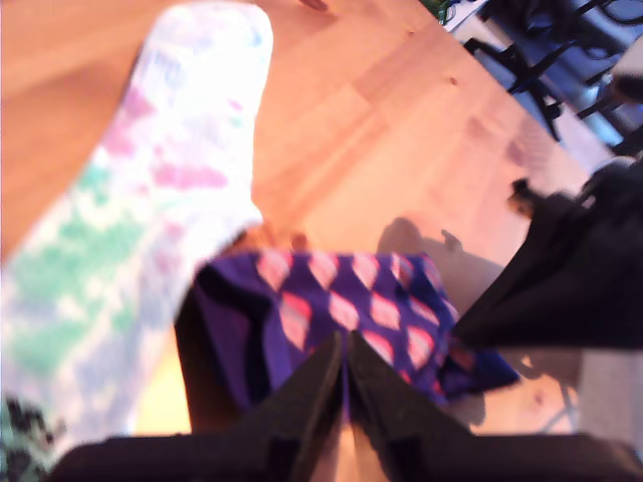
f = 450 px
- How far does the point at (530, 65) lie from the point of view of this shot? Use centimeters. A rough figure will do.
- 241 centimeters.
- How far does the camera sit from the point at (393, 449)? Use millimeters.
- 71 millimeters.
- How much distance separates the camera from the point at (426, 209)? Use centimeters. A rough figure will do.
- 34 centimeters.
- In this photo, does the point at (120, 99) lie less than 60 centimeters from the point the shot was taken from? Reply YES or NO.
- YES.
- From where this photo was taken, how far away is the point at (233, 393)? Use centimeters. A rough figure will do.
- 18 centimeters.
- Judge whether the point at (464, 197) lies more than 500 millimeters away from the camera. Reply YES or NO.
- NO.
